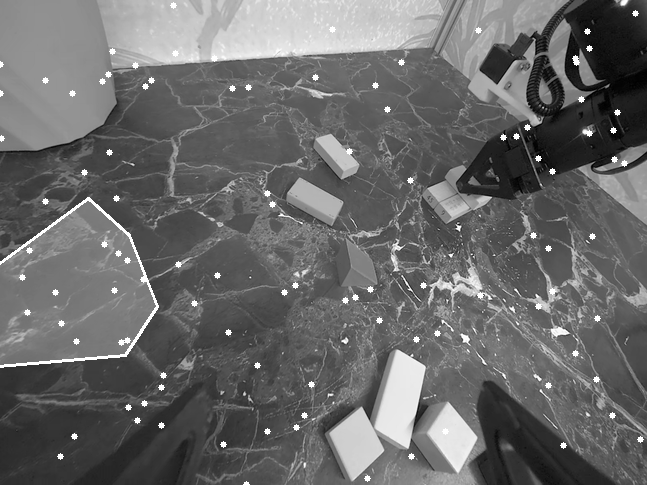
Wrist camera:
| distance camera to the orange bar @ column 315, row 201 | 11.8 inches. |
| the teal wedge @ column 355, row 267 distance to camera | 9.7 inches. |
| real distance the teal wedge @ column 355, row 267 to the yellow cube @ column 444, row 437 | 5.4 inches. |
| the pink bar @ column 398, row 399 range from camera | 8.3 inches. |
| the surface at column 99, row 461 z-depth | 6.9 inches. |
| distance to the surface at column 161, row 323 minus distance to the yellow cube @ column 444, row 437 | 1.2 inches. |
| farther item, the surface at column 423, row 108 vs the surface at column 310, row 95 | The surface at column 423, row 108. |
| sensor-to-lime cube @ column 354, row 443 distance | 7.5 inches. |
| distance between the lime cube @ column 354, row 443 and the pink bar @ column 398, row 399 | 1.8 inches. |
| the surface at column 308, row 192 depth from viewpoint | 12.0 inches. |
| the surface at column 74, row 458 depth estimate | 6.8 inches. |
